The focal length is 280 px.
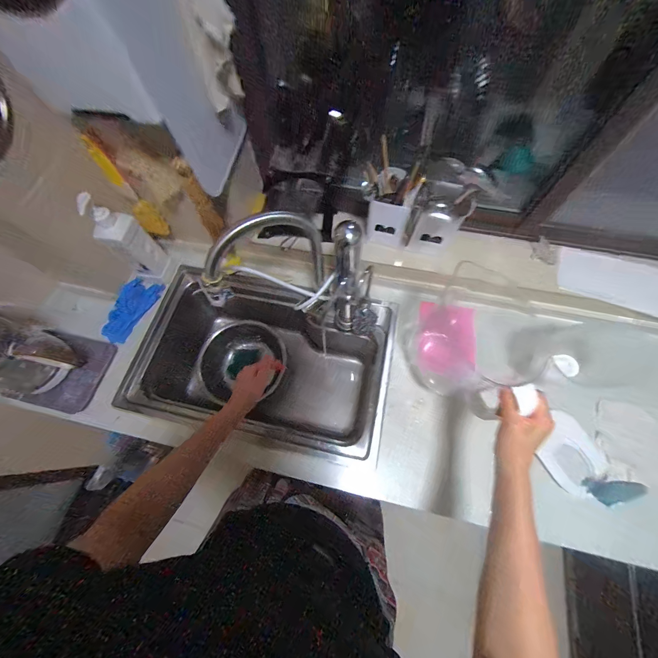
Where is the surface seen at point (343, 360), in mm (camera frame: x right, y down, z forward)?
(49, 108, 941)

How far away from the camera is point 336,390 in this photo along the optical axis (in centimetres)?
92.5

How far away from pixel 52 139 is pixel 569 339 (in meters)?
1.257

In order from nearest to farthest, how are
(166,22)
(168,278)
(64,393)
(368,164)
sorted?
(166,22), (368,164), (64,393), (168,278)

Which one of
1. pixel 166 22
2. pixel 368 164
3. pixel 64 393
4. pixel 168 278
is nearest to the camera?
pixel 166 22

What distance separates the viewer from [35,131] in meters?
0.508

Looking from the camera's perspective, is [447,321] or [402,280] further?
[402,280]

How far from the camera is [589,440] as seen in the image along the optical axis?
650mm

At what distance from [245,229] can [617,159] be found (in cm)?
99.5

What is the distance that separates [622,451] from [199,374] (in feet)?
3.669

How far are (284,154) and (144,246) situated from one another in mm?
463

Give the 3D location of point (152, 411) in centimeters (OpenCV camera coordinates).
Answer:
(-48.2, 22.6, 75.9)

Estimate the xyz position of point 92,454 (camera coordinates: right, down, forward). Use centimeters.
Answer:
(-59.9, 31.9, 70.4)

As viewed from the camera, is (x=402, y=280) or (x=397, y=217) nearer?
(x=397, y=217)

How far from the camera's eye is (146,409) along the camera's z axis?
0.742 metres

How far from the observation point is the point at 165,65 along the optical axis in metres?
0.390

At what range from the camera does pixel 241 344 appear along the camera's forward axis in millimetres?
948

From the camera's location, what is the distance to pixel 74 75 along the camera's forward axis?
1.811ft

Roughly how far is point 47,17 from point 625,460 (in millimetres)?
1406

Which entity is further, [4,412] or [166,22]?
[4,412]

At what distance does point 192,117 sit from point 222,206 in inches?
8.27

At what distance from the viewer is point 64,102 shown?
586mm

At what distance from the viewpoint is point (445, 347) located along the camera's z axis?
69.4cm
